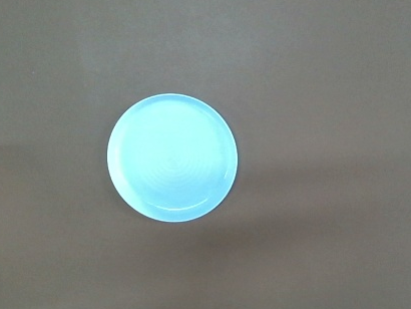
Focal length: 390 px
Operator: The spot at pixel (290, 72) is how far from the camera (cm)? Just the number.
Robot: 55.6
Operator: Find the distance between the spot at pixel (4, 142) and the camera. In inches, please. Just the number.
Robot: 22.9
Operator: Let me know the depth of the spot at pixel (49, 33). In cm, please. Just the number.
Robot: 55.9
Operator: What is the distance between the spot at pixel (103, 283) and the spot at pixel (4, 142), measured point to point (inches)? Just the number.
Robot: 10.2
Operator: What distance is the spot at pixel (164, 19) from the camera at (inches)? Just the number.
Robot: 21.7
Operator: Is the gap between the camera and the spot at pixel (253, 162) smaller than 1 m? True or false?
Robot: true
